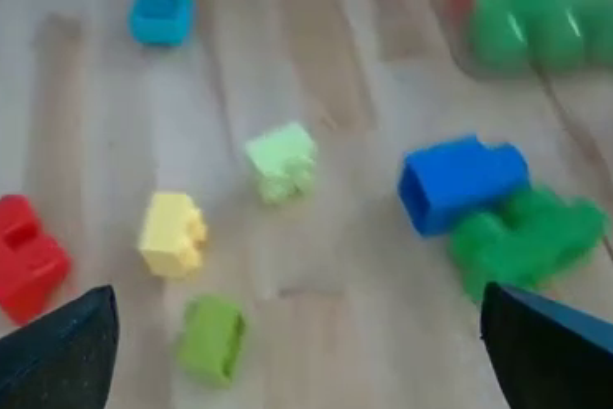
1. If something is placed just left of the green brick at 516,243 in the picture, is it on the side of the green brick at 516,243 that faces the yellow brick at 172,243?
Yes.
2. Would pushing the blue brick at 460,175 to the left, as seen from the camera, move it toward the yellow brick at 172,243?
Yes.
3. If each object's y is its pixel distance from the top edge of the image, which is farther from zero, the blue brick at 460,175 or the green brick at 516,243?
The green brick.
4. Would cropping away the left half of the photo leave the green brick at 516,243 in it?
Yes.
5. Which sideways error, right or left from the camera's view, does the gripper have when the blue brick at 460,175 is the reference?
Left.
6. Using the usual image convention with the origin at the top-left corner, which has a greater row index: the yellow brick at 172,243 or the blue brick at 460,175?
The yellow brick.
